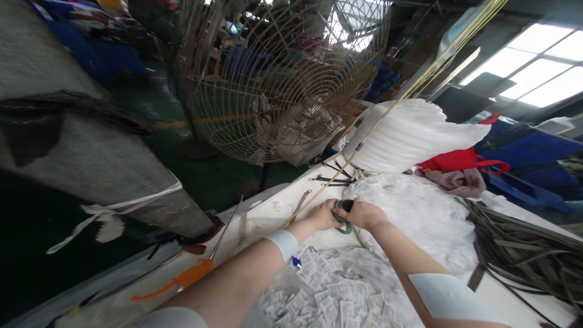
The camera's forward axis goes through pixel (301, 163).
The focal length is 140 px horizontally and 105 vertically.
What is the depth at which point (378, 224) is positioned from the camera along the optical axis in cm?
30.0

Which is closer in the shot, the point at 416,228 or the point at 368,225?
the point at 368,225

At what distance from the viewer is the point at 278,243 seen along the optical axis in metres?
0.294

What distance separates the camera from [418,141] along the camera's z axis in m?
0.498

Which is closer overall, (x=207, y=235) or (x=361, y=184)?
(x=207, y=235)

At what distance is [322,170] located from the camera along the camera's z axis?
70.7cm

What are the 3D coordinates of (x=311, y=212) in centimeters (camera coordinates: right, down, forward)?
(3.0, 20.1, 44.3)

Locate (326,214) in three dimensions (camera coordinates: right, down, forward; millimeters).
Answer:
(75, 199, 426)

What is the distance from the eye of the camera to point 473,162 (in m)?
0.626

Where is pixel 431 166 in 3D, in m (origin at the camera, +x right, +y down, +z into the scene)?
(0.678, 0.016, 0.743)

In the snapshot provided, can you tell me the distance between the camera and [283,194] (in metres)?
0.558

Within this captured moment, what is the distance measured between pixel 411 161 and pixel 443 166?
251 mm

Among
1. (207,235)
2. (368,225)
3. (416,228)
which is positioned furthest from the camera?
(416,228)

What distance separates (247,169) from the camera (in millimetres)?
1321

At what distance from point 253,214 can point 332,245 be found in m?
0.288

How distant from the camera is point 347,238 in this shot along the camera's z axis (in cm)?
49.9

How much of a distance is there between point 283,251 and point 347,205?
0.231 metres

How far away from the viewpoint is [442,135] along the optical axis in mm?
456

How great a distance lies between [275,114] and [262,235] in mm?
544

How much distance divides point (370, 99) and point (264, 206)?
375.5cm

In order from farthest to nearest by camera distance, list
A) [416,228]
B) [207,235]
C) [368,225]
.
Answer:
1. [416,228]
2. [207,235]
3. [368,225]

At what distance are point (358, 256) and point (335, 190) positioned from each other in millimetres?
308
